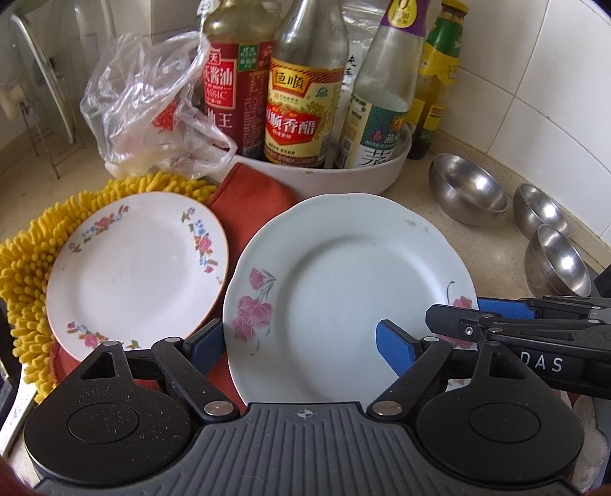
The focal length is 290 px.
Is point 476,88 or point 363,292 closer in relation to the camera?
point 363,292

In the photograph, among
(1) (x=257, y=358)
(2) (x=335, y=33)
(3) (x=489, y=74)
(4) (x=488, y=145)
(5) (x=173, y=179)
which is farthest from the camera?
(4) (x=488, y=145)

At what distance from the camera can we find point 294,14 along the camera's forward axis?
0.158m

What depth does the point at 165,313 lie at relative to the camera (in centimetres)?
18.8

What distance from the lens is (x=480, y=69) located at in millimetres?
312

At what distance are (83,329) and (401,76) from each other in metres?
0.340

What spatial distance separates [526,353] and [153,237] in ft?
0.897

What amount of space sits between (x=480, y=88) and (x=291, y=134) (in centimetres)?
35.2

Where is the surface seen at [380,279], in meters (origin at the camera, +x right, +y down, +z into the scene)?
(0.048, 0.014, 0.179)

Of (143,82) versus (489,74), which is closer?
(143,82)

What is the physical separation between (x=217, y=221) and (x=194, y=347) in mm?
151

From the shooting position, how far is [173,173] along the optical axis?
10.28 inches

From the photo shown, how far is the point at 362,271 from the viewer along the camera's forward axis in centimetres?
17.8

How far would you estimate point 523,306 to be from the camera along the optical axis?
14.8cm

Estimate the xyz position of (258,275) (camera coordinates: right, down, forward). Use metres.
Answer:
(-0.026, 0.010, 0.154)

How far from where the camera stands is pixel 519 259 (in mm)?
313

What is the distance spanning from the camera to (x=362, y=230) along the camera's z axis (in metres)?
0.184

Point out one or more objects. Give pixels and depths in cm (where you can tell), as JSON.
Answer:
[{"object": "yellow chenille mat", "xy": [22, 267]}, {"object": "smaller floral plate", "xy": [137, 267], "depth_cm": 20.9}, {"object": "red cloth", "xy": [252, 191], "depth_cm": 25.3}, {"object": "crumpled plastic bag", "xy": [145, 107], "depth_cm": 15.1}]
